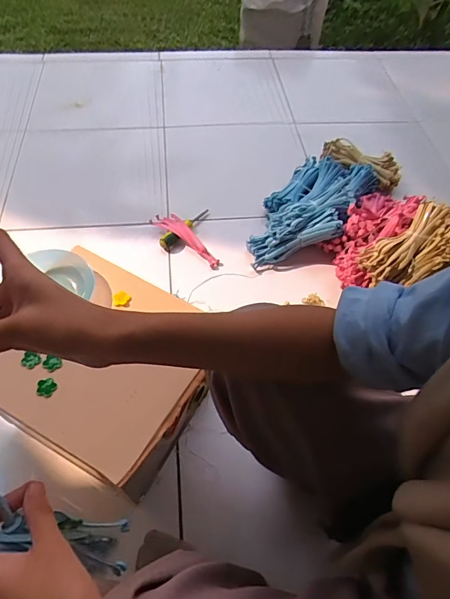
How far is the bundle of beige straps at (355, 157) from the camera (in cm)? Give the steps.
Edge pixels: (325, 142), (398, 185)
Physical size ≈ 22.4 cm
Apparent size = √((398 − 325)² + (185 − 142)²) = 85 px
Focal length ≈ 410 px
Depth = focal length × physical size ÷ apparent size = 410 × 22.4 ÷ 85 = 108.0 cm
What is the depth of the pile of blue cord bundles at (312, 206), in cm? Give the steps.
Edge pixels: (254, 269), (363, 164)
Physical size ≈ 35.7 cm
Apparent size = √((363 − 254)² + (269 − 164)²) = 151 px
Depth = focal length × physical size ÷ apparent size = 410 × 35.7 ÷ 151 = 96.9 cm
